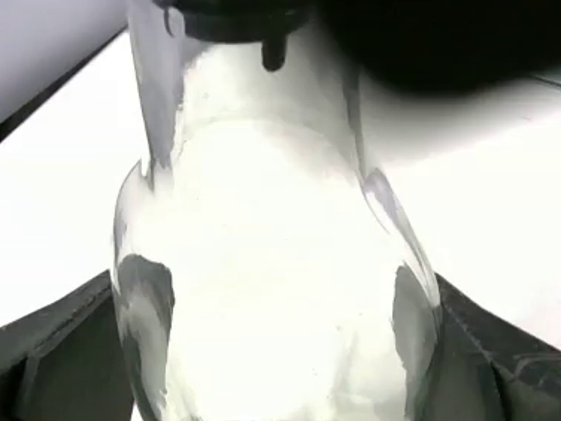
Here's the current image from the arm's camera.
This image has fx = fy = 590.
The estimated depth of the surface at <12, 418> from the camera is 3 inches.
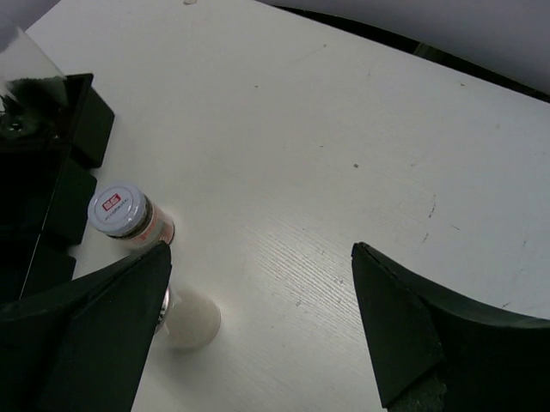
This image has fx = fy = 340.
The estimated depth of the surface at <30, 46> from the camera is 17 inches.
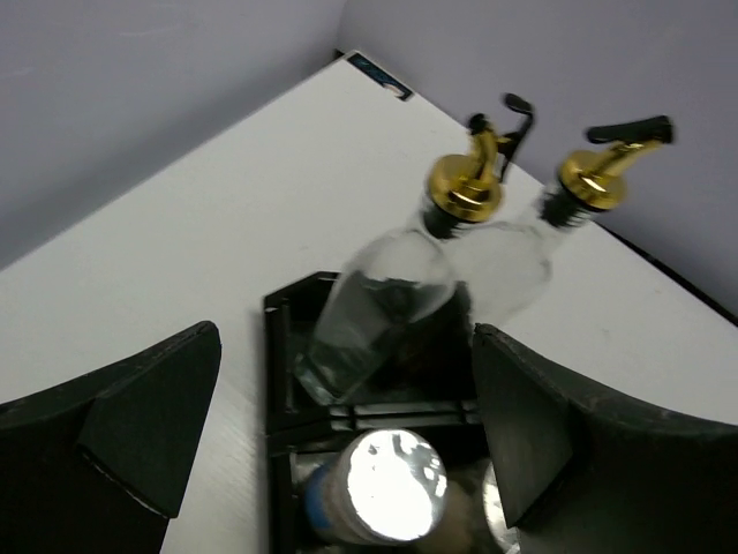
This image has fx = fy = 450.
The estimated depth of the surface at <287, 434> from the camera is 13 inches.
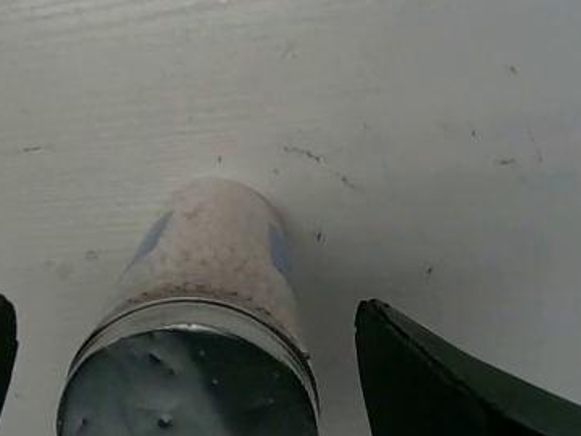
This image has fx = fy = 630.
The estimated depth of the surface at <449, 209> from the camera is 11 inches.
